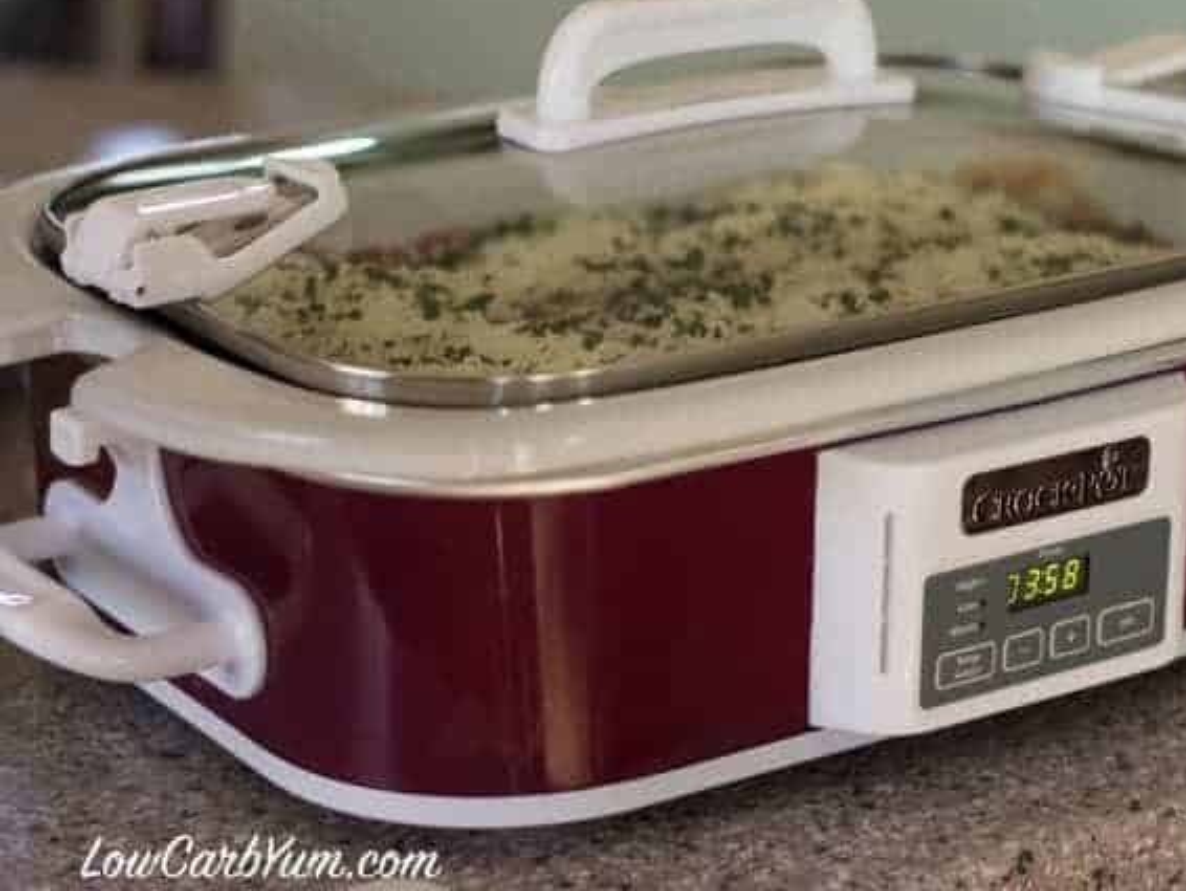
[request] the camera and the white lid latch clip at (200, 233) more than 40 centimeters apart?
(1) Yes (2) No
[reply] (1) Yes
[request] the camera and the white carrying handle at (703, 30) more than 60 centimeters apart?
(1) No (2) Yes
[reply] (2) Yes
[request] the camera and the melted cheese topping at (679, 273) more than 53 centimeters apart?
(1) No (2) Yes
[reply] (2) Yes
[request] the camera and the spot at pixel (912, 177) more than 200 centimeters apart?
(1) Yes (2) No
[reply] (2) No
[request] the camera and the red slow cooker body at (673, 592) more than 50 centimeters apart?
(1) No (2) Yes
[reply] (2) Yes
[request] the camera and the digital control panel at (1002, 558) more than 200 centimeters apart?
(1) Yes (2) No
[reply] (2) No
